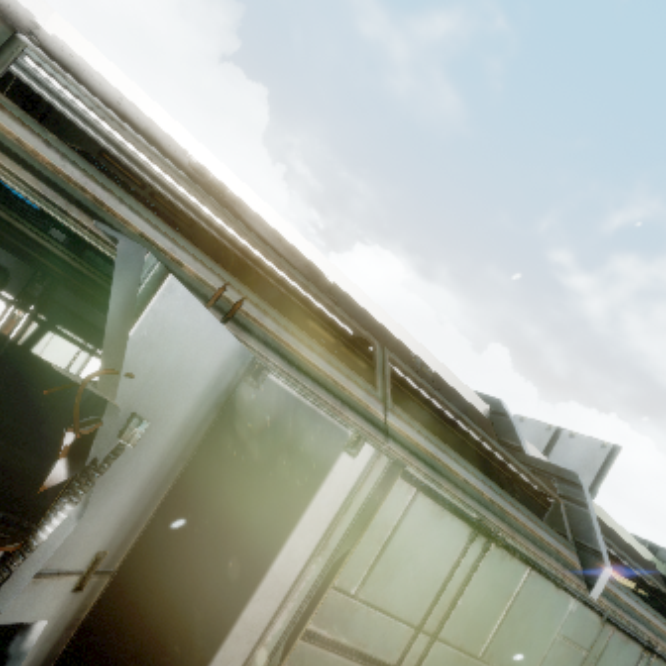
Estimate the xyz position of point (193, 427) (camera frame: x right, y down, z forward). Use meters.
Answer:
(-0.84, 0.59, 3.82)

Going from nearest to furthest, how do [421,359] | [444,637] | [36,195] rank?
[36,195]
[444,637]
[421,359]

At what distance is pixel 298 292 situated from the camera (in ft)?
19.7

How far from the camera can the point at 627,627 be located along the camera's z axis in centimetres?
674

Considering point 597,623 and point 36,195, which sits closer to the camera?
point 36,195

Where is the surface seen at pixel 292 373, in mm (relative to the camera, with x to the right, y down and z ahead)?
(-291, 316, 4607)

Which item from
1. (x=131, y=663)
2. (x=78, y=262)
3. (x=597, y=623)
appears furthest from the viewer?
(x=78, y=262)

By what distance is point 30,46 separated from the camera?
14.1 ft

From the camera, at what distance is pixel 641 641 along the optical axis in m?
6.93

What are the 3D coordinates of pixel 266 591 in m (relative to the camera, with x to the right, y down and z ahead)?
(-0.49, 1.91, 4.48)

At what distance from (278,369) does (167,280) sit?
5.42 feet

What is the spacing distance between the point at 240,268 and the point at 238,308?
16.6ft

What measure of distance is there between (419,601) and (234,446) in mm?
2189

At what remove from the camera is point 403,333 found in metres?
8.54

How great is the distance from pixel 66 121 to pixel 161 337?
19.1 ft

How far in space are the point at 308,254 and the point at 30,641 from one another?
205 inches

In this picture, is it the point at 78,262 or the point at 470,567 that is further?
the point at 78,262

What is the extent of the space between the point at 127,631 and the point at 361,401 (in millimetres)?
2408

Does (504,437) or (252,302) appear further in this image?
(504,437)

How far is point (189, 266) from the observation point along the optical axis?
4.34 metres

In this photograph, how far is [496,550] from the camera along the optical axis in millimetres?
5457

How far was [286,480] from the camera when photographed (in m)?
4.45

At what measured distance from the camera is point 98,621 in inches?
153
